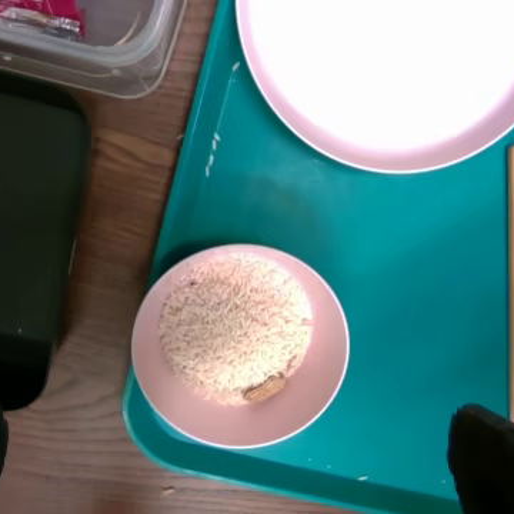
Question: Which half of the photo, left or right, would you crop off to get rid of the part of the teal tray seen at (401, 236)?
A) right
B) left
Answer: A)

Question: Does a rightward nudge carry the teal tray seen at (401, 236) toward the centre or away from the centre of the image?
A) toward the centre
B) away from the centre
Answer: B)

